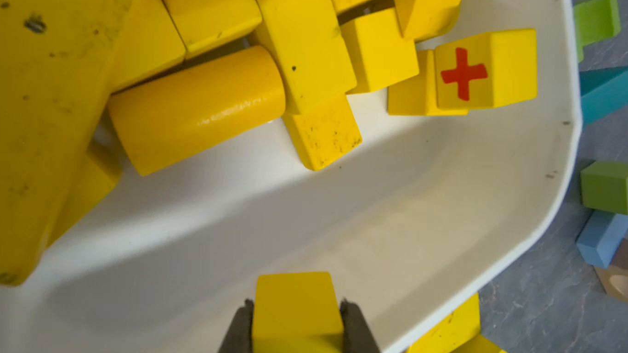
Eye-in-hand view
Query: For a robot that picked up the white tub at column 89, row 347, which way would it carry it to reach the long yellow block at column 184, row 112, left or right in the frame?
Result: right
Query: To put the white tub at column 89, row 347 at the long yellow block at column 184, row 112, which way in the frame must it move? Answer with up or down.
Result: up
